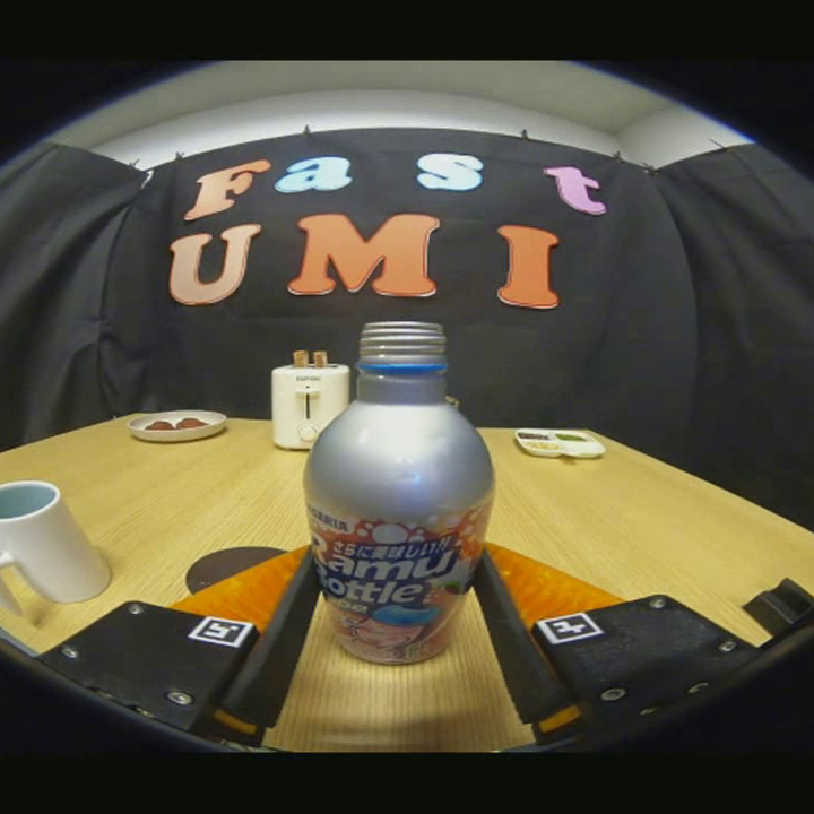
Distance of the white toaster at [310, 404] from the lens? I need it in cm. Leave out the unit. 62.3
Does a 10 centimeters opening suffice to grasp the silver bottle at [399, 499] across its width? yep
Looking at this photo, is the wooden table at [647, 531] or the silver bottle at [399, 499] farther from where the picture was taken? wooden table
How much is the distance from the white toaster at [310, 404] to the silver bottle at [399, 499]? I need it in cm. Leave out the unit. 53.9
Where along the depth axis is the flat white tray at [560, 442], counting from the camera? I need it in cm. Leave out the unit. 62.4
